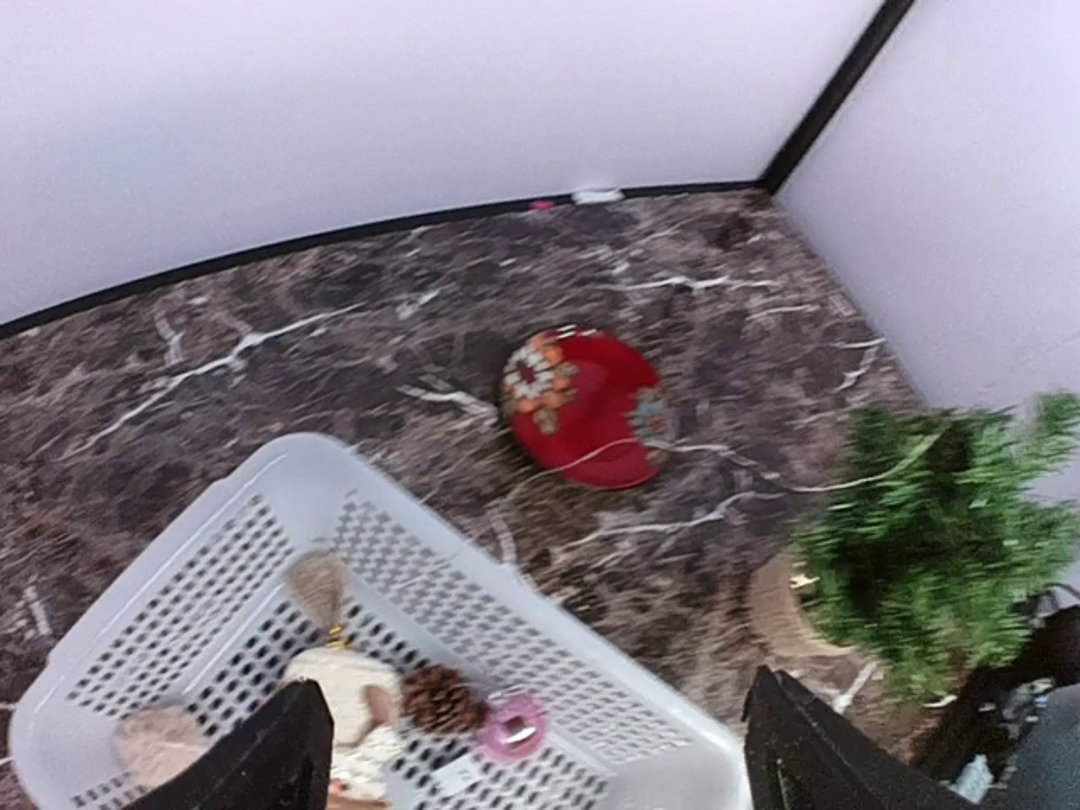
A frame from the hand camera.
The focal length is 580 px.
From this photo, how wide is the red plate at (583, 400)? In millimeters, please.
~145 millimeters.
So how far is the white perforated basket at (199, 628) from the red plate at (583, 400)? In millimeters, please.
~346 millimeters.
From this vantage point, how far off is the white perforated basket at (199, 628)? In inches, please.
~11.5 inches.
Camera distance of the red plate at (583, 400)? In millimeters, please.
~495 millimeters.
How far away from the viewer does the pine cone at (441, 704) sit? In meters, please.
~0.311 meters.
